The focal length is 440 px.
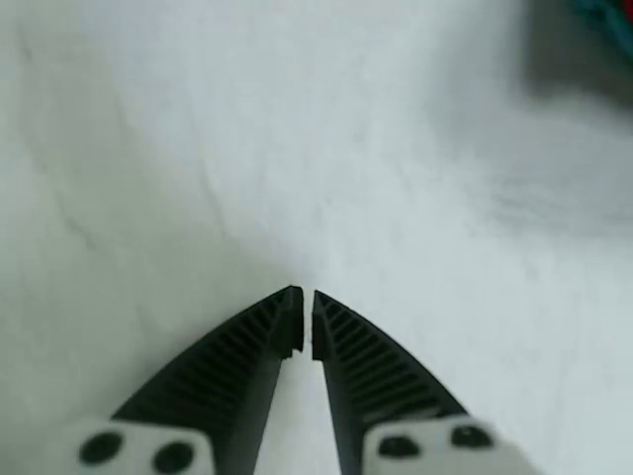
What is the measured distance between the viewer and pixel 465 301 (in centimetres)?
14.2

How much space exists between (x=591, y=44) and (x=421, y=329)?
115mm

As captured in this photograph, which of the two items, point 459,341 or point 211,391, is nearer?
point 211,391

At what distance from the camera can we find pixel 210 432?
80mm

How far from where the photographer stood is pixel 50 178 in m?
0.135

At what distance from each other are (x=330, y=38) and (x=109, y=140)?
0.254ft

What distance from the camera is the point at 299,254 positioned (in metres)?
0.139

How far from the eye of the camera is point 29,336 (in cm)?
13.0

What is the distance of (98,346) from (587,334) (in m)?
0.152

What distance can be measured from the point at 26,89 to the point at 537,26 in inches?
6.61

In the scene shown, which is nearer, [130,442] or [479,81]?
[130,442]

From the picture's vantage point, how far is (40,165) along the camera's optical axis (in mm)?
135

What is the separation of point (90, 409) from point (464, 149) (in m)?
0.139

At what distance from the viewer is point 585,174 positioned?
0.492ft

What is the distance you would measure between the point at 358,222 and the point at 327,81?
47mm

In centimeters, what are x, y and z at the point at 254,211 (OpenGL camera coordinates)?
(-2.3, 0.8, -13.9)

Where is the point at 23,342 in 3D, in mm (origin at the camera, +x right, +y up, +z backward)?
(-88, -30, -130)

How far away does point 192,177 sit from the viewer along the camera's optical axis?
13.9 cm

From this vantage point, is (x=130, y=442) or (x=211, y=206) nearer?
(x=130, y=442)

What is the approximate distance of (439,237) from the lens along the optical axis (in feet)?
0.471

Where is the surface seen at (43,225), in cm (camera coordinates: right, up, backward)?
(-8.5, 0.4, -13.3)
